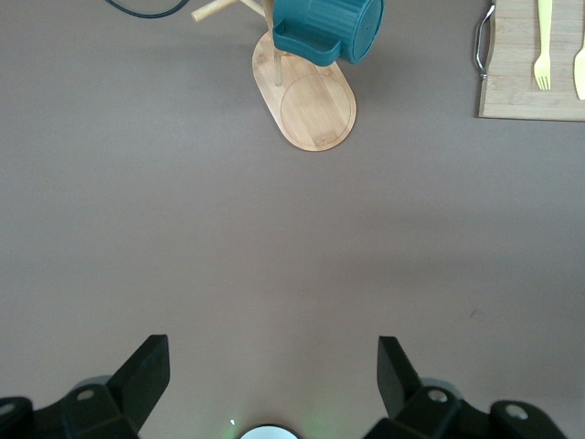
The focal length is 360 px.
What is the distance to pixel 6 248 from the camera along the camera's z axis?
66.2cm

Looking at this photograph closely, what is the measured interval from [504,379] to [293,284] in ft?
1.498

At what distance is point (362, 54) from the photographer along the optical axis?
1.312 feet

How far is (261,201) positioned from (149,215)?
0.685ft

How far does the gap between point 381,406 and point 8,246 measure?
0.784m

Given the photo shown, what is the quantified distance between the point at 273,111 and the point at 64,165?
0.392 m

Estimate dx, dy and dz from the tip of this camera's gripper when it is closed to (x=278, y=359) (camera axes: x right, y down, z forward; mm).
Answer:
(-23, 205, 528)

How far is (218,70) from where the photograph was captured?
0.605 meters

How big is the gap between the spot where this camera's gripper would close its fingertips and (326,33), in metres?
0.332

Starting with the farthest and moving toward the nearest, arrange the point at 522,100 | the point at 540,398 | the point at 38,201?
the point at 540,398
the point at 38,201
the point at 522,100

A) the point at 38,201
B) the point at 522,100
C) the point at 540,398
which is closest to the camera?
the point at 522,100

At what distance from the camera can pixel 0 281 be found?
673mm

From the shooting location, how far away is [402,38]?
23.32 inches

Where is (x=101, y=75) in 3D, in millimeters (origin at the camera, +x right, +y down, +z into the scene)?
(-337, -257, 609)

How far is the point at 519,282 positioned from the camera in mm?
659

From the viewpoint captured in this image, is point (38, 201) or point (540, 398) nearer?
point (38, 201)

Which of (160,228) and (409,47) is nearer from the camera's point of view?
(409,47)

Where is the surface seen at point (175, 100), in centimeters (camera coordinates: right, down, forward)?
(-20.8, -21.5, 61.4)

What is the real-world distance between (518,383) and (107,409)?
0.814 metres

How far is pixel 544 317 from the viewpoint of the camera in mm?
670

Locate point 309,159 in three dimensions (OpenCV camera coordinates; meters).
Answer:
(0.025, -0.113, 0.628)

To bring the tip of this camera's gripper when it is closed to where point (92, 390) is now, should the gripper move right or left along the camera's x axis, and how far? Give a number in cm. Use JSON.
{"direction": "left", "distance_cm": 5.3}

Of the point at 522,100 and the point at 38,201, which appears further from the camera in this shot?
the point at 38,201

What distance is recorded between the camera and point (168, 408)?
71.4 centimetres

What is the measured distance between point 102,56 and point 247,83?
0.253m

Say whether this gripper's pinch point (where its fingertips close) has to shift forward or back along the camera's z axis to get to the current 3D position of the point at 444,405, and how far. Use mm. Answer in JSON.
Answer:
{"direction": "back", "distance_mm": 64}

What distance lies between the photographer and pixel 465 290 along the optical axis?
0.663 m
